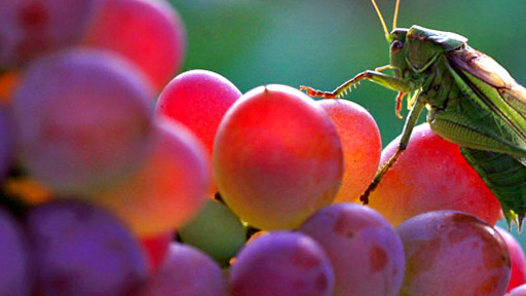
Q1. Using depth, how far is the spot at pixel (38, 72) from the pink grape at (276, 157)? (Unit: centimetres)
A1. Around 4.1 centimetres.

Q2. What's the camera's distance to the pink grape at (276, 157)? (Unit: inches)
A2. Close to 7.1 inches.

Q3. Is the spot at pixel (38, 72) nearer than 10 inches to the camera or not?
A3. yep

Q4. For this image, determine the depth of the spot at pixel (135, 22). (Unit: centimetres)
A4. Its depth is about 15.5 centimetres.

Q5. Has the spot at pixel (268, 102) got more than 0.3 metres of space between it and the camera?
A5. nope

